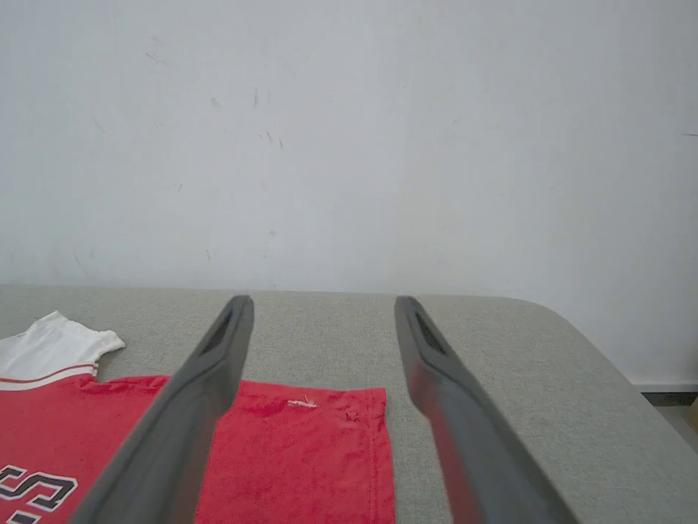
Measured from the camera, the spot at pixel 82,452 is 25.1 cm away.
Of the spot at pixel 272,131 and the spot at pixel 179,337, the more distant from the viewpoint is the spot at pixel 272,131.
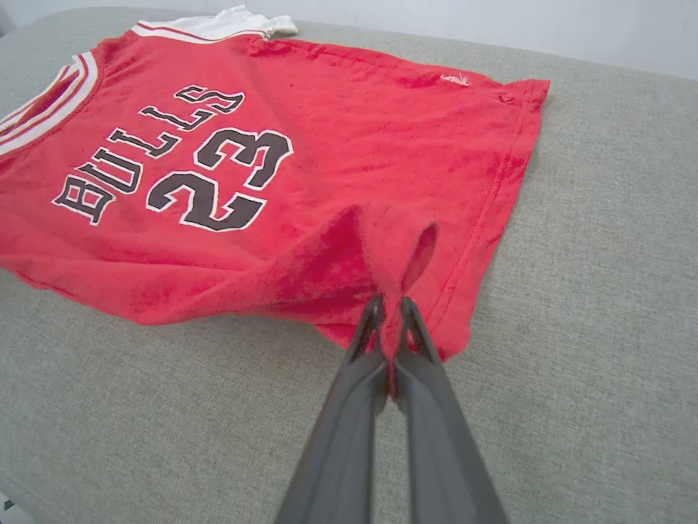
Measured from the camera, the spot at pixel 523,60 is 33.1 cm away.
Of the spot at pixel 281,129 and the spot at pixel 94,251, the more distant from the viewpoint is the spot at pixel 281,129.
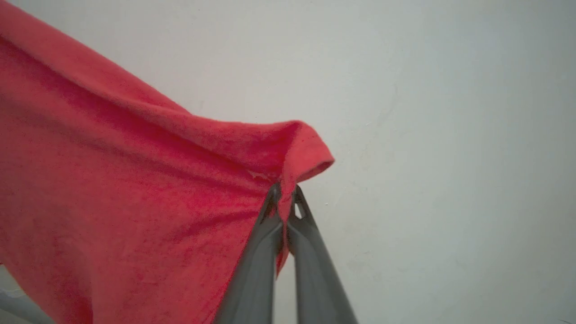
Measured from the camera, the spot at pixel 510,159 is 24.4 cm away.
Of the spot at pixel 199,11 and the spot at pixel 376,276, the more distant from the viewpoint is the spot at pixel 376,276.
